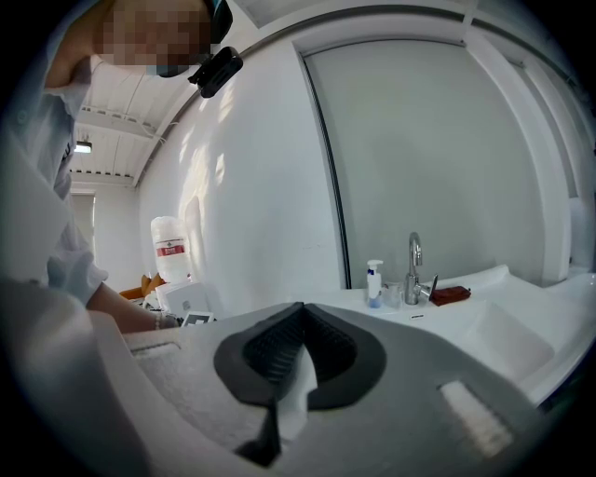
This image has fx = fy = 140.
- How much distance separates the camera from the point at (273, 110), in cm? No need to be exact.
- 65 cm
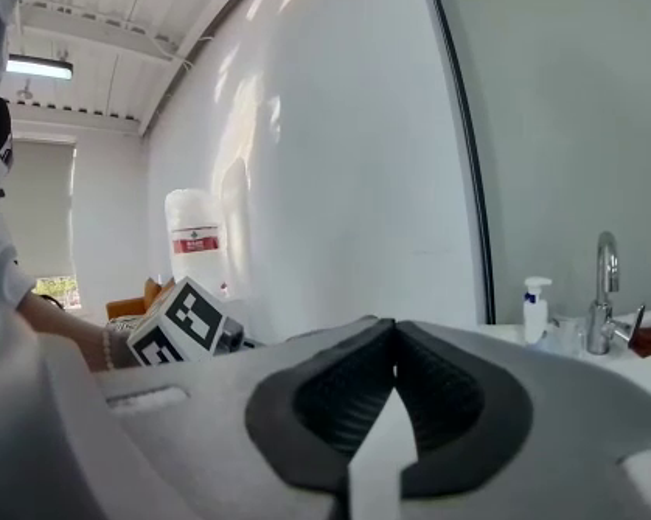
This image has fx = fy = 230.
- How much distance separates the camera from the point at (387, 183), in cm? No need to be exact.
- 59 cm
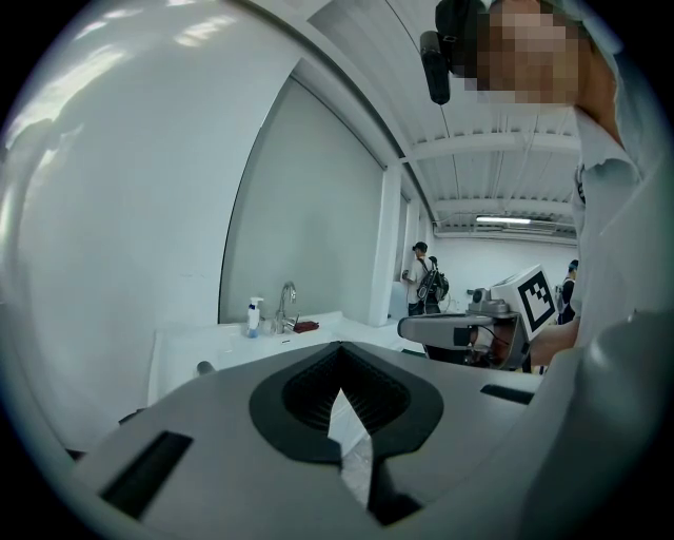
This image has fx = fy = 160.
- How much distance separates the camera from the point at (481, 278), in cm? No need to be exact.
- 370 cm
